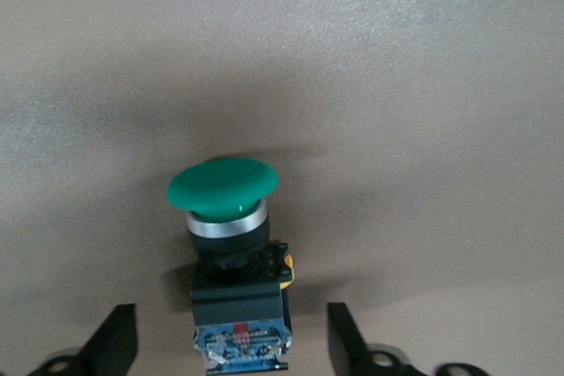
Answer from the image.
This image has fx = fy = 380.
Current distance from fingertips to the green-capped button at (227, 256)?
Something like 0.047 meters.

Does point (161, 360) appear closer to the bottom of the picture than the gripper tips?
Yes.

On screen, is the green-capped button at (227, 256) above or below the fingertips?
The green-capped button at (227, 256) appears above the fingertips in the image.

